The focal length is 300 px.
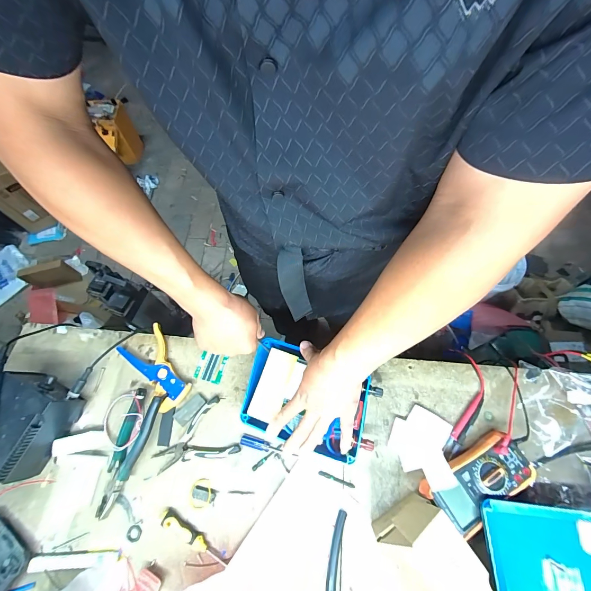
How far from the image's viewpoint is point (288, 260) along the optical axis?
1.112 ft

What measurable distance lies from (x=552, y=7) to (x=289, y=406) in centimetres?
46.1

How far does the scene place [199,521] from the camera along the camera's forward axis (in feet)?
1.619

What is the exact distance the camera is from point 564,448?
0.501 metres

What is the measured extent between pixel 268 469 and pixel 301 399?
171 millimetres

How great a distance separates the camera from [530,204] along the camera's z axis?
184mm

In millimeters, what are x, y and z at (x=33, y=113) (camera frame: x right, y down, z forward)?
(-200, -139, 227)

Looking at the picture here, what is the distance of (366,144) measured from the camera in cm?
19.2

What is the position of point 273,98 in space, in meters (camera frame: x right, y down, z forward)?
(-0.014, -0.128, 0.193)

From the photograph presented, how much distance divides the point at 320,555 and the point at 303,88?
1.989 ft

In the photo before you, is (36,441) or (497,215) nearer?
(497,215)

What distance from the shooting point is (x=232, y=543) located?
1.574 ft

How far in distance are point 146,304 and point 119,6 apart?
1.065 m

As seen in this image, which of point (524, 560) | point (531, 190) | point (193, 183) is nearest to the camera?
point (531, 190)

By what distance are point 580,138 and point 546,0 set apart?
67 mm

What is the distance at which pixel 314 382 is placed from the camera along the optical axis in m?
0.406

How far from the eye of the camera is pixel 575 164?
0.163 metres

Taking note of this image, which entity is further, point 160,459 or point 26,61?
point 160,459

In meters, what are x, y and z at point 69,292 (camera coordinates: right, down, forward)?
(-1.075, -0.014, 1.409)

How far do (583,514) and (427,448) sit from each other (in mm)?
205

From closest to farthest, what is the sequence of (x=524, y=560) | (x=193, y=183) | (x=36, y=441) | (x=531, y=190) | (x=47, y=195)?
1. (x=531, y=190)
2. (x=47, y=195)
3. (x=524, y=560)
4. (x=36, y=441)
5. (x=193, y=183)

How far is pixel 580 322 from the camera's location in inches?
43.75

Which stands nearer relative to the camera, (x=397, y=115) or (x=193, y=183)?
(x=397, y=115)
